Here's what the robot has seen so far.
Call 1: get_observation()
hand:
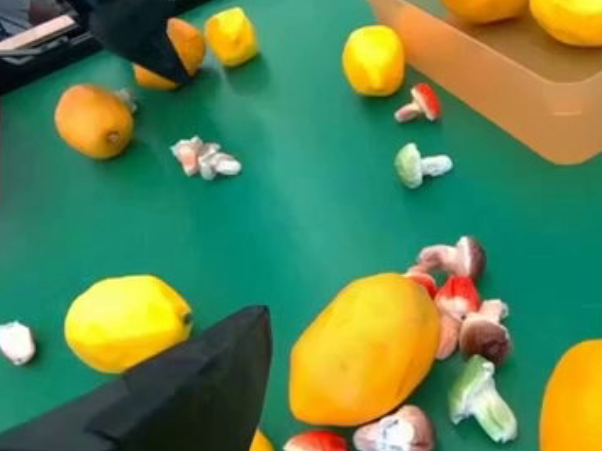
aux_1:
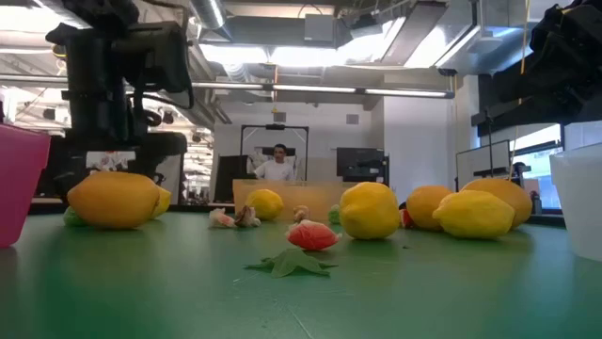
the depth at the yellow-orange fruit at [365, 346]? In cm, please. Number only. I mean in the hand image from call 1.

23.2

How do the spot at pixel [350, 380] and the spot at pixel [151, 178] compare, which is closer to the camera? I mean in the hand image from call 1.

spot at pixel [350, 380]

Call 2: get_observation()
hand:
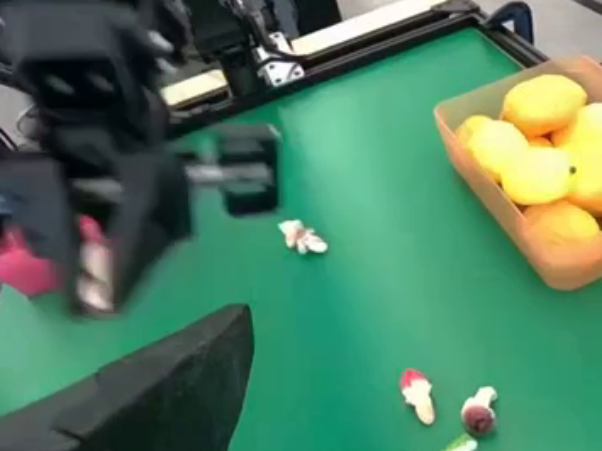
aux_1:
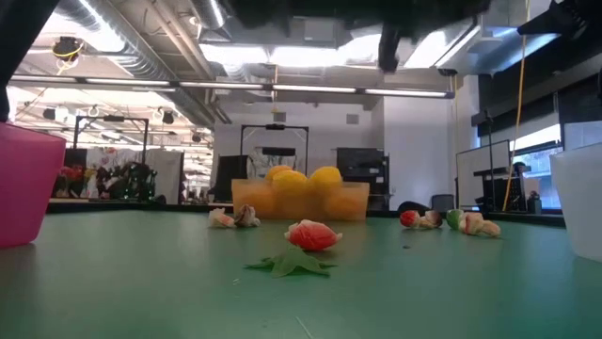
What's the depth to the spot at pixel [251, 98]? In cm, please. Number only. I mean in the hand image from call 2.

86.5

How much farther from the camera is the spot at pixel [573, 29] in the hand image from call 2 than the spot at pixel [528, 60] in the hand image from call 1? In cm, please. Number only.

204.6

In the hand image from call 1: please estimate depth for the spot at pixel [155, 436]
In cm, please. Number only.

7.0

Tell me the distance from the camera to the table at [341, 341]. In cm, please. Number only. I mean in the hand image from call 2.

49.1

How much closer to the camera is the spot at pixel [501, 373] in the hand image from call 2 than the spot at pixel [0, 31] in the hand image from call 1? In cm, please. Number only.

163.8

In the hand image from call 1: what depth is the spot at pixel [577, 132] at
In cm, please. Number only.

30.8

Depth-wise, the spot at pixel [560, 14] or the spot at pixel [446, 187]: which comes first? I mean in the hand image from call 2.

spot at pixel [446, 187]

